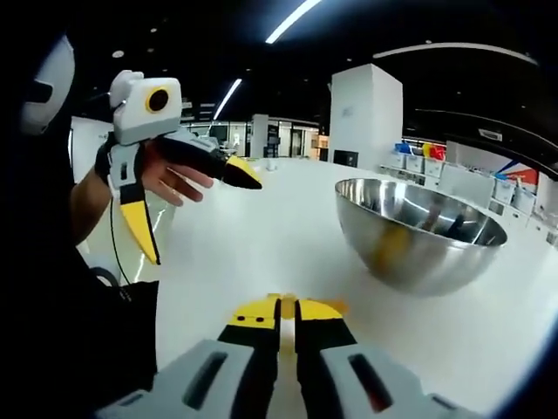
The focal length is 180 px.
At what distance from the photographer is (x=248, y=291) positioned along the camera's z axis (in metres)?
0.158

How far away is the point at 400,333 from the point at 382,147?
304.7 centimetres

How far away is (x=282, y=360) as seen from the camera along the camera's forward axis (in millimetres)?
94

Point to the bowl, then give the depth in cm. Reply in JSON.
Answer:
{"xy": [419, 232], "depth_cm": 8.4}

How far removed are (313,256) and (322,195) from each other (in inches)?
12.04

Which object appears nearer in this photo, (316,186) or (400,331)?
(400,331)

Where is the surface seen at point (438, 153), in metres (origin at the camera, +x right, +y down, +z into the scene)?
(1.853, -0.713, 1.610)

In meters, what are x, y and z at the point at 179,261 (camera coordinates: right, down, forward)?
(-0.129, 0.060, 0.187)

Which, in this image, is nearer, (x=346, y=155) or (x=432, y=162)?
(x=432, y=162)

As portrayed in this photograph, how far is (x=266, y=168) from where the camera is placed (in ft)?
3.178

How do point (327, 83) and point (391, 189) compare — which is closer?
point (391, 189)

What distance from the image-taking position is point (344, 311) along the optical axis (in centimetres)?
13.8

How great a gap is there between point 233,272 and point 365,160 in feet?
9.312

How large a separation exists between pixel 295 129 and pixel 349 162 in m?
3.434

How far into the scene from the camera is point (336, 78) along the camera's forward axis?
111.00 inches

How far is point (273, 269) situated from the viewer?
194 mm

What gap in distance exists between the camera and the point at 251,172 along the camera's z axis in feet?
0.668

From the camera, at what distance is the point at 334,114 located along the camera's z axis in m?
3.060
